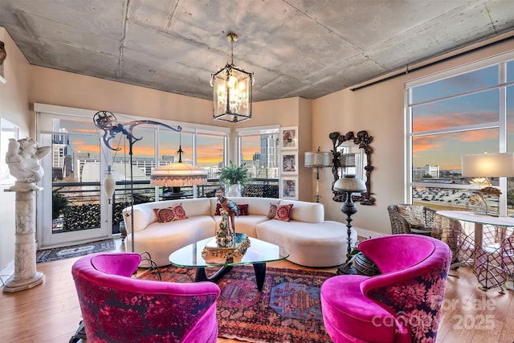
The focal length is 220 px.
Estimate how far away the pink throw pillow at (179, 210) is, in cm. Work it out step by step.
Edges: (177, 204), (180, 219)
Actual size ~ 27.9 cm
Apparent size = sqrt((180 - 177)**2 + (219 - 204)**2) = 15 px
Distance from the camera = focal length * actual size / apparent size = 220 * 27.9 / 15 = 409.2 cm
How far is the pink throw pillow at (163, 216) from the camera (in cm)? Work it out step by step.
Edges: (155, 215), (174, 215)
Actual size ~ 33.1 cm
Apparent size = 174 - 155 = 19 px
Distance from the camera = focal length * actual size / apparent size = 220 * 33.1 / 19 = 383.3 cm
